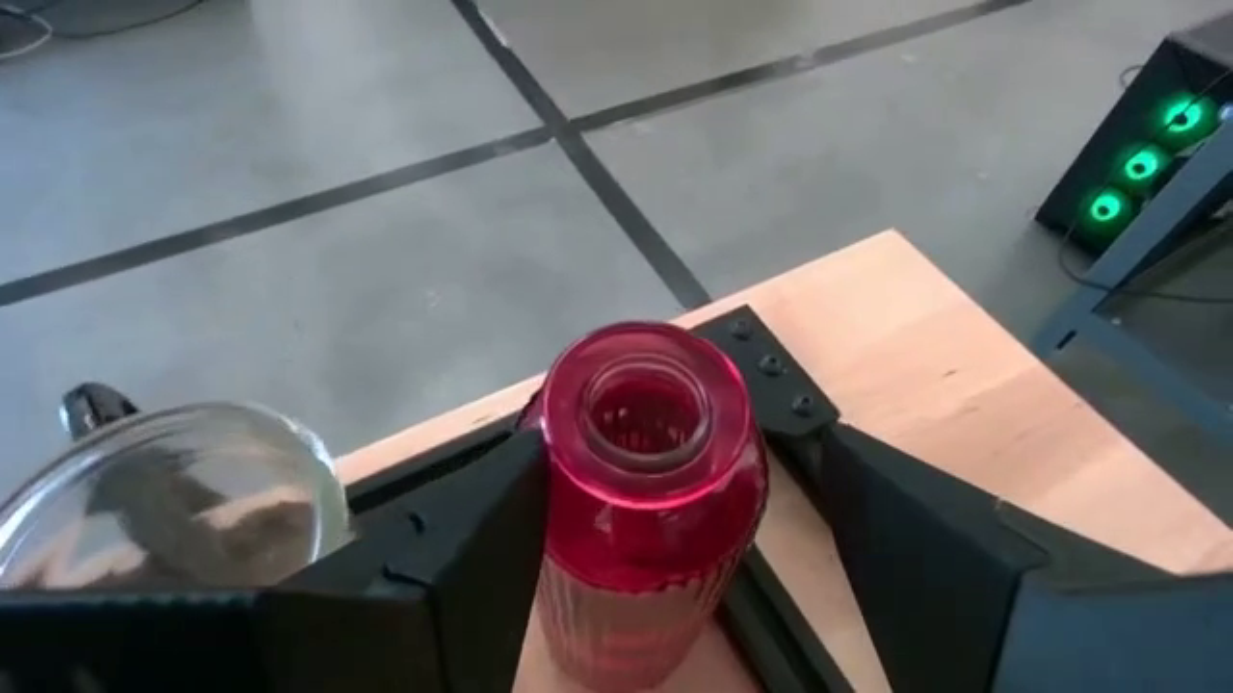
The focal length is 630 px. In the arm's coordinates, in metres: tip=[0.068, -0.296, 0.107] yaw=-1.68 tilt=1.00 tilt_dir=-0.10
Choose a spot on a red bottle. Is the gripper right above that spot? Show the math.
Red bottle: at (640, 412)
Spot straight below the gripper: (689, 453)
Gap right in the image ~ -0.008 m
Gap up in the image ~ 0.009 m
Image right, in the arm's axes = (cos(yaw), sin(yaw)) = (cos(-1.68), sin(-1.68)) = (-0.109, -0.994)
Image up, in the arm's axes = (-sin(yaw), cos(yaw)) = (0.994, -0.109)
Move = gap right * image right + gap up * image up = -0.008 * (-0.109, -0.994) + 0.009 * (0.994, -0.109) = (0.010, 0.007) m
Goal = tip + move = (0.068, -0.296) + (0.010, 0.007) = (0.078, -0.289) m
Length of the move = sqrt(0.010**2 + 0.007**2) = 0.012 m
Lined up (within 0.02 m)? 0.012 < 0.02, so yes
